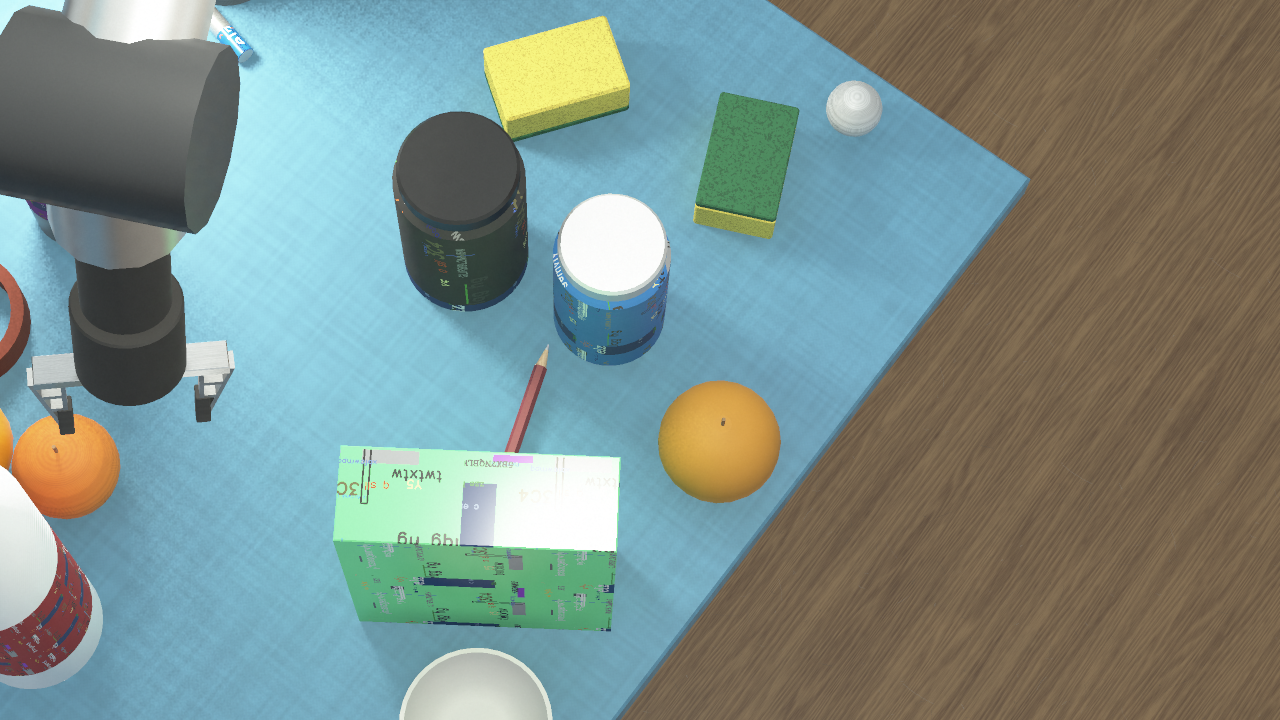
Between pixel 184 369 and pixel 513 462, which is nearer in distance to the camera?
pixel 184 369

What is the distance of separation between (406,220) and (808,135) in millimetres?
328

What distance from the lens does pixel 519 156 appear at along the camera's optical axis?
5.226 feet

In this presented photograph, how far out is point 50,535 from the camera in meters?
1.462

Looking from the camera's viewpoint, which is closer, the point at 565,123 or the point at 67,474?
the point at 67,474

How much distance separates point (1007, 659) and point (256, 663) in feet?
3.520

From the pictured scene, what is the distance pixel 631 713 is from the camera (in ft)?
8.033

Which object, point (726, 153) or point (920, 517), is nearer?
point (726, 153)

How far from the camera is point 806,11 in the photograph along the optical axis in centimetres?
272.0

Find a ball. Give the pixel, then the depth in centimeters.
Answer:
(854,108), 171.9 centimeters

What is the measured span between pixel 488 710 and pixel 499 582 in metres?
0.128

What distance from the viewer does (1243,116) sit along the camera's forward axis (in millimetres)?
2692

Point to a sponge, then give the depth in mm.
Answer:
[557,78], 1719 mm

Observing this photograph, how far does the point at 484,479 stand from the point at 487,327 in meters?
0.264

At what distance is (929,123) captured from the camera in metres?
1.759

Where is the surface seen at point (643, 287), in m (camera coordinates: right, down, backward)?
(0.002, -0.046, -1.570)

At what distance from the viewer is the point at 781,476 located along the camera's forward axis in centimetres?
166.6

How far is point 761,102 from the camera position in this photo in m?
1.719

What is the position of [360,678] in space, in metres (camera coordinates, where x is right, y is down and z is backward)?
(-0.184, 0.209, -1.611)
